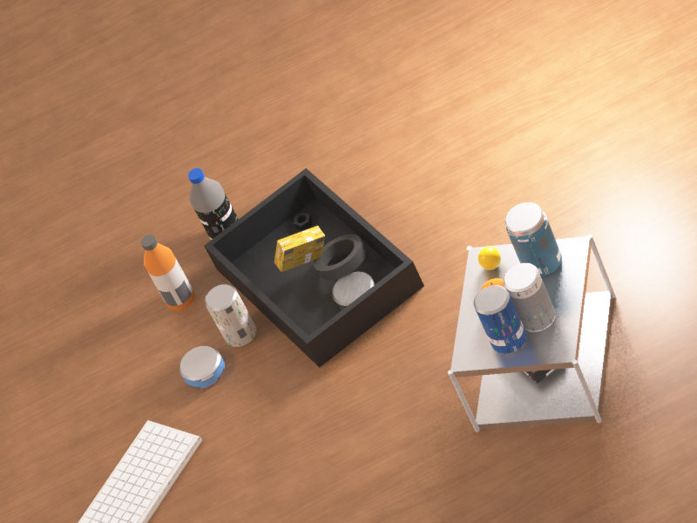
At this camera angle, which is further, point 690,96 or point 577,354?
point 690,96

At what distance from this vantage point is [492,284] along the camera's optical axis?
514.1 cm

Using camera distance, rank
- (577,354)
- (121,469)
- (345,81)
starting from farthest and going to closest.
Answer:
(345,81)
(121,469)
(577,354)

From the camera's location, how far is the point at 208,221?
5.685 meters

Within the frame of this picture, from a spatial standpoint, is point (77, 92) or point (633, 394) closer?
point (633, 394)

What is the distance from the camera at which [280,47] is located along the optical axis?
6084 mm

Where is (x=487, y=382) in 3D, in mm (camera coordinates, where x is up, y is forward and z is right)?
(-223, 5283, 257)

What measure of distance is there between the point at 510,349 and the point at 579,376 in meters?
0.133

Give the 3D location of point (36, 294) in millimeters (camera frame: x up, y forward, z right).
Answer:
(-67, 5835, -638)

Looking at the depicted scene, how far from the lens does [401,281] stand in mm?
5467

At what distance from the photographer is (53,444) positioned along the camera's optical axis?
5549mm

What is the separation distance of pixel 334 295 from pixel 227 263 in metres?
0.237

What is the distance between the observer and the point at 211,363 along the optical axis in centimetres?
550.8

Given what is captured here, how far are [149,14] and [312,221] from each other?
2.710 feet

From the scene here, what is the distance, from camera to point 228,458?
5385 millimetres

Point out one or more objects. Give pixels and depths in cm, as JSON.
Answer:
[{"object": "nut", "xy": [301, 219], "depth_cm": 571.8}, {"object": "can", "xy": [230, 315], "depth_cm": 548.9}]

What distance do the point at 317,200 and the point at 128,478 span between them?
723mm

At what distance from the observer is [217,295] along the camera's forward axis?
18.034 feet
